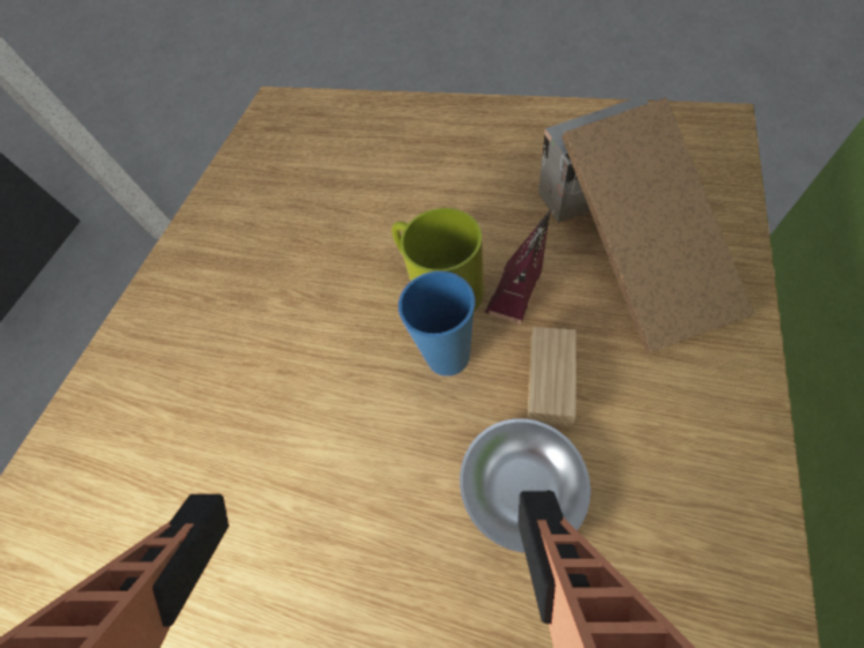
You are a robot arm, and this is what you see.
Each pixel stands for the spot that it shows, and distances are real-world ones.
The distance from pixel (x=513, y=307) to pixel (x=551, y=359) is 0.073 m.
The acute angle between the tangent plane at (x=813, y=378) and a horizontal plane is 90°.
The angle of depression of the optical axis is 60°.
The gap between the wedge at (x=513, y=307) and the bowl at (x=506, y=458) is 0.119 m.
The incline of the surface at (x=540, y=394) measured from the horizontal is 0°.
